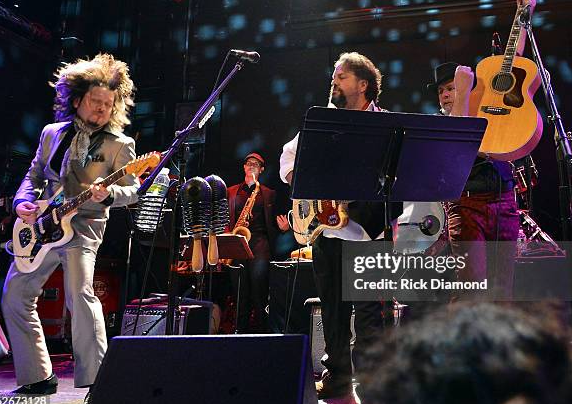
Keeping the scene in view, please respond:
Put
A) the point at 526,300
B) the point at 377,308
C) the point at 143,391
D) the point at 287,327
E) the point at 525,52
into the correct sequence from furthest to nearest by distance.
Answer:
1. the point at 525,52
2. the point at 287,327
3. the point at 526,300
4. the point at 377,308
5. the point at 143,391

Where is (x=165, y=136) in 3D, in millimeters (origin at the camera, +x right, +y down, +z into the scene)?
(-1905, -1036, 9068)

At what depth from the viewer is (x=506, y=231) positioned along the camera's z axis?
357 centimetres

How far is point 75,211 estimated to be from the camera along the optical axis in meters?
3.67

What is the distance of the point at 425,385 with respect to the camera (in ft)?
2.22

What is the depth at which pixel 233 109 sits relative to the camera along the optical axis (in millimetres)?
8822

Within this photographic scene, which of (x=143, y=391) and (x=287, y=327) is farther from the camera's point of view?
(x=287, y=327)

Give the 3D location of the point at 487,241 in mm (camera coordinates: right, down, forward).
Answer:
(1246, 244, 3546)

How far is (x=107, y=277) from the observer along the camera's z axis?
23.5 feet

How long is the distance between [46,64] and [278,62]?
3.59 m

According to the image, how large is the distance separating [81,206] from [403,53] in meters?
5.66

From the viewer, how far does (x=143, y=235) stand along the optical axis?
6.88m

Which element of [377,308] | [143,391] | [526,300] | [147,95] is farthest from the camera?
[147,95]

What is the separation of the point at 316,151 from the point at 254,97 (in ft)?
20.9

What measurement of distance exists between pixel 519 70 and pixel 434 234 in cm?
161

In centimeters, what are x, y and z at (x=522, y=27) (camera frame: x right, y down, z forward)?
(164, -121, 397)

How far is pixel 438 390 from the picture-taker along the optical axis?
664mm

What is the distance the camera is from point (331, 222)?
3.30m

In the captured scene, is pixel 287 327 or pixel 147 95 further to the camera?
pixel 147 95

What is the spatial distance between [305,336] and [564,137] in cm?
271

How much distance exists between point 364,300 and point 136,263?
5.62m

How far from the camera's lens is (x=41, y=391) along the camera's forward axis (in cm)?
361

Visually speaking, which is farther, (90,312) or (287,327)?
(287,327)
